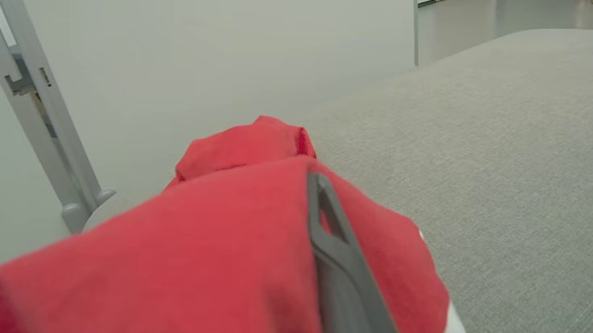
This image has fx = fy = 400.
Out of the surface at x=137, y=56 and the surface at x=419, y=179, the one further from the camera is the surface at x=137, y=56.
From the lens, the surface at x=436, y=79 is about 0.690 metres away.
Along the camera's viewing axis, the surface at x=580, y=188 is 0.389 metres out.
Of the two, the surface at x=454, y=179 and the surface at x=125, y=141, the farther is the surface at x=125, y=141.
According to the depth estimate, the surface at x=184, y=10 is 0.782 metres from the camera.
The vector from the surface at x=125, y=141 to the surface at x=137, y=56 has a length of 0.175 metres.
